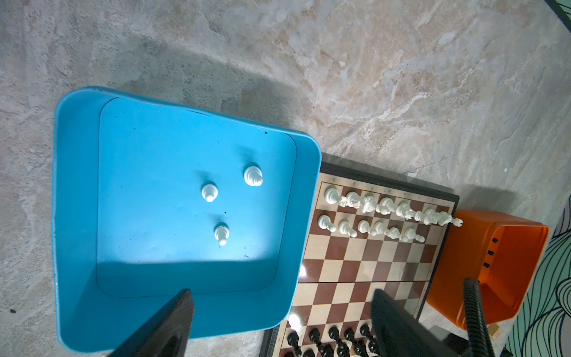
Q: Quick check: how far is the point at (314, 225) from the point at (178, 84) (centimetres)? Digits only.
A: 19.8
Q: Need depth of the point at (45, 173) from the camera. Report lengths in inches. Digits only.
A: 6.5
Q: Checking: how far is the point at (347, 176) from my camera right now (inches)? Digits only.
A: 9.7
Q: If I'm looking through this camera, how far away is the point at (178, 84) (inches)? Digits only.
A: 7.2
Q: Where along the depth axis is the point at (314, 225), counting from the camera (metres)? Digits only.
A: 0.245
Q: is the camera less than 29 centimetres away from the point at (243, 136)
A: yes
